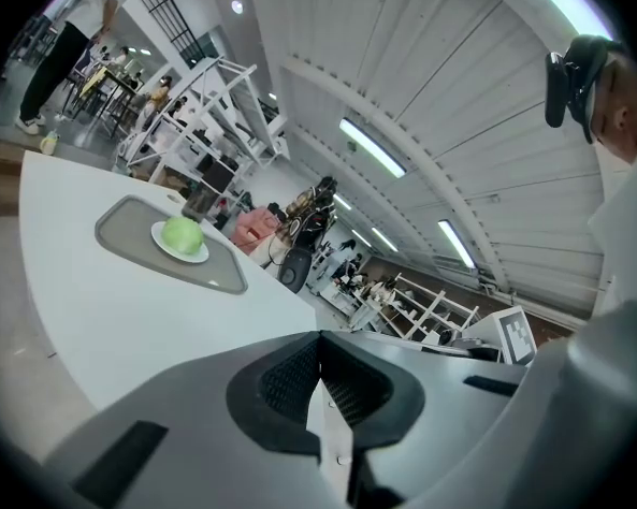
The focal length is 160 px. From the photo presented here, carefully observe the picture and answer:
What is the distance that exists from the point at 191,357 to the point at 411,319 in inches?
168.67

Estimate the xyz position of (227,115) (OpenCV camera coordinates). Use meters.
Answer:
(-1.050, -1.588, 1.359)

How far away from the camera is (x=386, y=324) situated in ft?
13.639

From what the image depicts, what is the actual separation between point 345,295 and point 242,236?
271.0 centimetres

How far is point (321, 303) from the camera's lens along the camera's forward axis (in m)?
3.537

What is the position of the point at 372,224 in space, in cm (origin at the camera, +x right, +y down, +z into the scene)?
(171.6, -94.1, 499.3)

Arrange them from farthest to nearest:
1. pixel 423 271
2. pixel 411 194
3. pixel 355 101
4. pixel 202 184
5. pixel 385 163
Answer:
pixel 423 271
pixel 411 194
pixel 385 163
pixel 355 101
pixel 202 184

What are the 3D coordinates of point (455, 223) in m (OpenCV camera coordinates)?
(2.560, -0.556, 2.463)

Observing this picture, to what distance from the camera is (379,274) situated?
17.183 feet

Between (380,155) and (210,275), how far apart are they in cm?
254.5

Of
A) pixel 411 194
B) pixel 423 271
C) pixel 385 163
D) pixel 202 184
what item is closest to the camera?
pixel 202 184

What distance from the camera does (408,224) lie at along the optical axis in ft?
12.748

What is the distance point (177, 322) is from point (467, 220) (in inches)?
121.27

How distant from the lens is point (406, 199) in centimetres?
313.6

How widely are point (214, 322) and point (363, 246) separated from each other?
208.17 inches

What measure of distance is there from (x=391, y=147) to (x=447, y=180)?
1005mm

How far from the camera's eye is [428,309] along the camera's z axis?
321.9 cm

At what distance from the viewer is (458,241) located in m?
2.232

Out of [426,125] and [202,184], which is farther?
[426,125]

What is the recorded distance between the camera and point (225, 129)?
1.889 metres

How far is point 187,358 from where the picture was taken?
160 mm

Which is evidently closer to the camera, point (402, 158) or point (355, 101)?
point (355, 101)

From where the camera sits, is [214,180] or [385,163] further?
[385,163]
